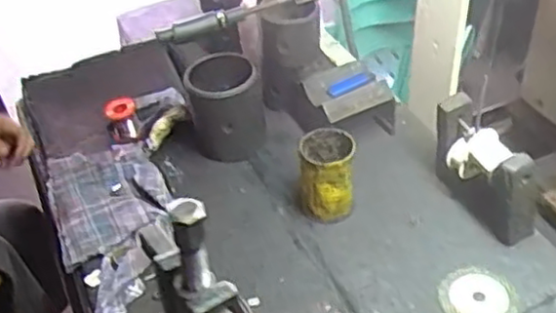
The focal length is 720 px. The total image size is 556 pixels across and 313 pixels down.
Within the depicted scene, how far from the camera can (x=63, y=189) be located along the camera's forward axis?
110.9cm

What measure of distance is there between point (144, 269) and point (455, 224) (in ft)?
1.411

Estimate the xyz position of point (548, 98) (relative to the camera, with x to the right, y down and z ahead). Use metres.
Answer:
(0.588, -0.125, 1.563)

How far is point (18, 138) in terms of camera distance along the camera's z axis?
1053 millimetres

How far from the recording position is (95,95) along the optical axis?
1364 millimetres

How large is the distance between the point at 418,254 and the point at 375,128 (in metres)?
0.247

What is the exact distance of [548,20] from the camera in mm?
1521

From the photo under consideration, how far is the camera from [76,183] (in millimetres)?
1113

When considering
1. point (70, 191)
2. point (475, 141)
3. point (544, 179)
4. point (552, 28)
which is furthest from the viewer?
point (552, 28)

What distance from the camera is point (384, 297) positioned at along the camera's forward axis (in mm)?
910

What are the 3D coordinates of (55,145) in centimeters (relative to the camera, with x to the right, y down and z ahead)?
(-36.2, -1.7, 117.5)

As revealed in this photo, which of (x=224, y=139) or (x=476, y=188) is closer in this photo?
(x=476, y=188)

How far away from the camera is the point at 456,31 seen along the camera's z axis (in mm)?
1234

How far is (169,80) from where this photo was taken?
1.329 m

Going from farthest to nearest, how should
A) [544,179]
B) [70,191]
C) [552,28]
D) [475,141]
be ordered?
[552,28] > [544,179] > [70,191] > [475,141]

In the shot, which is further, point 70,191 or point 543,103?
point 543,103

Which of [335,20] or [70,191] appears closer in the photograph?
[70,191]

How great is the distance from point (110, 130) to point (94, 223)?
0.224 m

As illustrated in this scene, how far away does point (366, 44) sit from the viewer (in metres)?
1.632

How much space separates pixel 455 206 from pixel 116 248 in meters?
0.479

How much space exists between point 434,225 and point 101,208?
0.481 m

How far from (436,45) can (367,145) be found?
0.883 ft

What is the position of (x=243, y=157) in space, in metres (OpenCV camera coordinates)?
(-0.054, 0.001, 1.123)
